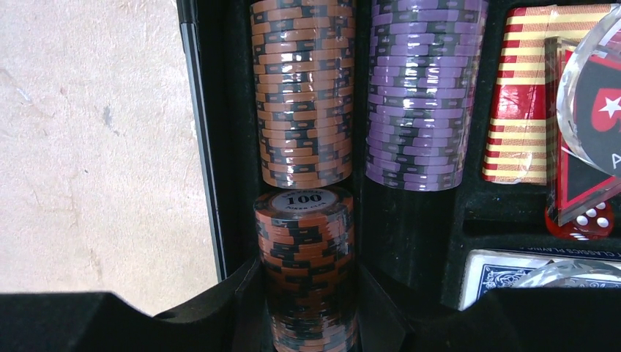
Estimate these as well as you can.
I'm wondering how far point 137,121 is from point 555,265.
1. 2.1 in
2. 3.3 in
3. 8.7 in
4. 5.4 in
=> 3
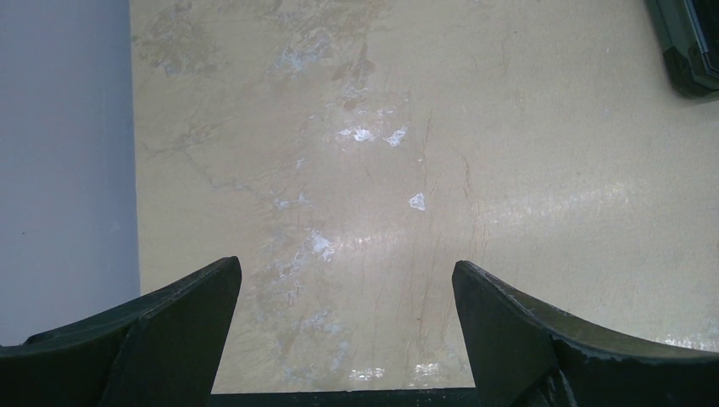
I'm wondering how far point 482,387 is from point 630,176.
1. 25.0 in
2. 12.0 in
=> 2
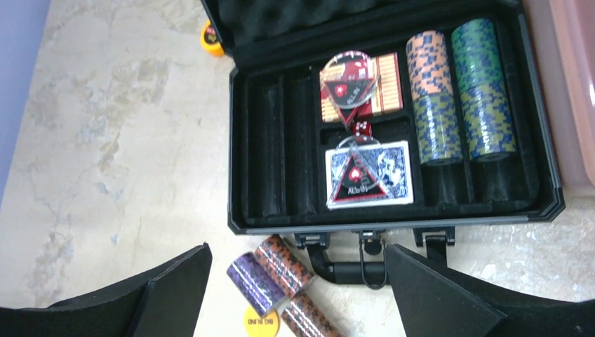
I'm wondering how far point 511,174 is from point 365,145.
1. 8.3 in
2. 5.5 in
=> 2
